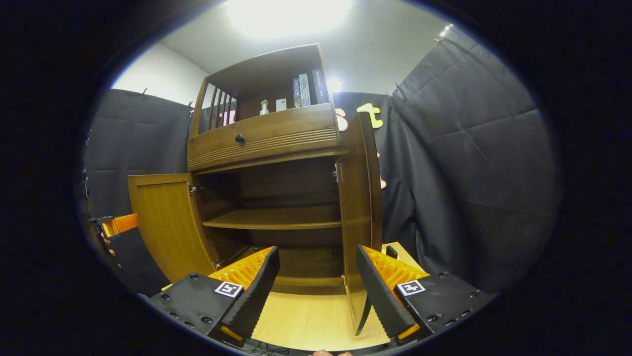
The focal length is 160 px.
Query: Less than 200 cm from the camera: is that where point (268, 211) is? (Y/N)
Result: Y
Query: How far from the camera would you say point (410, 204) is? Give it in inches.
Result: 39.8
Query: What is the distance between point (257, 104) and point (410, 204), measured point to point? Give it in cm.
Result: 128.0
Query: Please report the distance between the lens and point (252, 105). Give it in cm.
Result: 79.6
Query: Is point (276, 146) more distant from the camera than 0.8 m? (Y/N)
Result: N
